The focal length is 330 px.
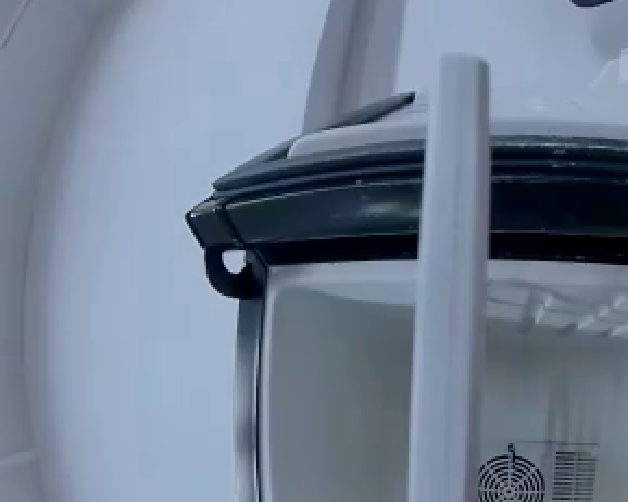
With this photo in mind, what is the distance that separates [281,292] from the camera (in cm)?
20.8

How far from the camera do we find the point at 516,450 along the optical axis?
0.23 m

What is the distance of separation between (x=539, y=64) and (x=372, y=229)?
2.377 feet

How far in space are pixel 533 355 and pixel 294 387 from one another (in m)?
0.23

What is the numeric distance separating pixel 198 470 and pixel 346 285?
28.73 inches

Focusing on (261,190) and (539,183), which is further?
(261,190)

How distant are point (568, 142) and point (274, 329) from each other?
0.18m

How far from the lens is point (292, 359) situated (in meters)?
0.20

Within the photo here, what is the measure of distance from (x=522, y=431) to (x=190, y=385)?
27.85 inches

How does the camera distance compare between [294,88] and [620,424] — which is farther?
[294,88]

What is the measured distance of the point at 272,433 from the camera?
0.18 meters

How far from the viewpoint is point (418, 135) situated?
15.5 cm

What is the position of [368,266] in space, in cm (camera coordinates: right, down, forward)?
(2.8, 0.8, 18.0)

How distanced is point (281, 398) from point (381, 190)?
0.13 metres

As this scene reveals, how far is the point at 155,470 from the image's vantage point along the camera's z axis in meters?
0.75

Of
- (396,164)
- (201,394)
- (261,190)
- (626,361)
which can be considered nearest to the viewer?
(396,164)

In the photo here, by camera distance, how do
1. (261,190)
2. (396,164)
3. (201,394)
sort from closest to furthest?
(396,164) → (261,190) → (201,394)

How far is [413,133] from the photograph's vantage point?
15.7 cm

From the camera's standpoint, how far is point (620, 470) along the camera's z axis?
0.17 m

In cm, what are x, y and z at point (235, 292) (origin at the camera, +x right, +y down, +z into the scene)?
(-4.8, 2.3, 21.2)

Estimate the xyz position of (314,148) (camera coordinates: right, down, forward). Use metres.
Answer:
(-0.001, -0.052, 0.183)

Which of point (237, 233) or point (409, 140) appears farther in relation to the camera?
point (237, 233)

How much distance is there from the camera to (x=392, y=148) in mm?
144
